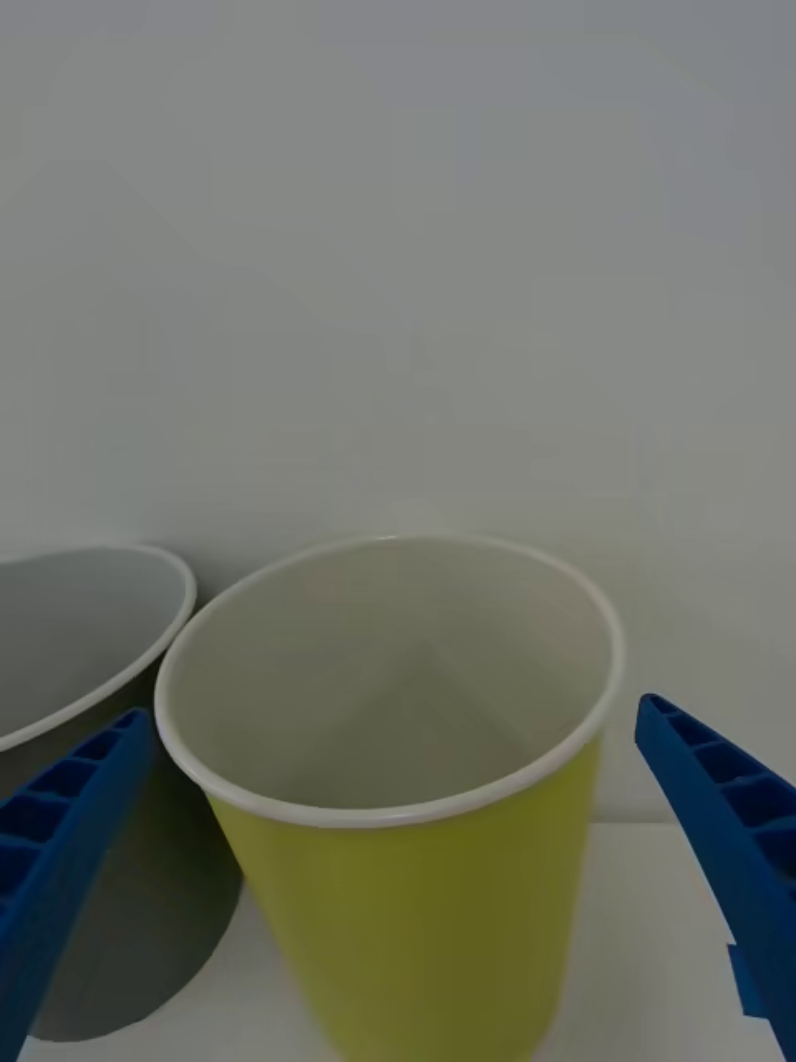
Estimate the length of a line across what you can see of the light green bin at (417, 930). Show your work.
Actual span ≈ 26.4 cm
Edge pixels: (322, 1026), (417, 536)
Span in pixels = √((417 − 322)² + (1026 − 536)²) = 499 px
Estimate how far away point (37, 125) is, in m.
0.34
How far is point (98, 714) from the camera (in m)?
0.28
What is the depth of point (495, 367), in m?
0.34
